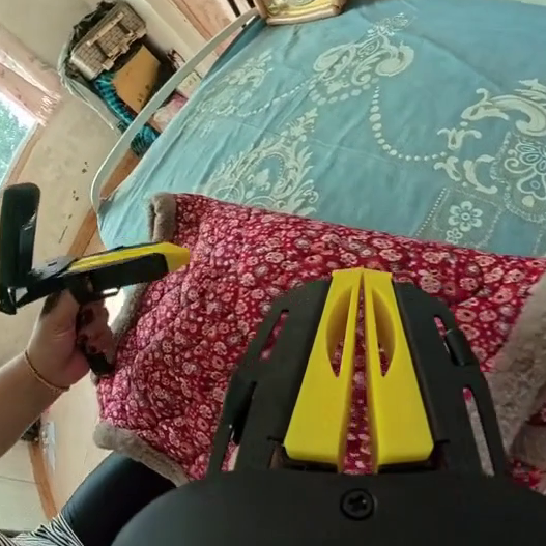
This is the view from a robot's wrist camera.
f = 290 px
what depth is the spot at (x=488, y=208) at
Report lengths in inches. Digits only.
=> 10
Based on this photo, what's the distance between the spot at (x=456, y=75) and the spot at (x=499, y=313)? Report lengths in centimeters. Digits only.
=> 42
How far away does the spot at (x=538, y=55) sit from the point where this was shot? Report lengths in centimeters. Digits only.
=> 26
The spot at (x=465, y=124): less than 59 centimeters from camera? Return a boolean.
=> true
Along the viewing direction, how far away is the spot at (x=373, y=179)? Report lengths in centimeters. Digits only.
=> 37
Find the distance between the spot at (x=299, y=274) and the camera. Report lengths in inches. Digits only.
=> 10
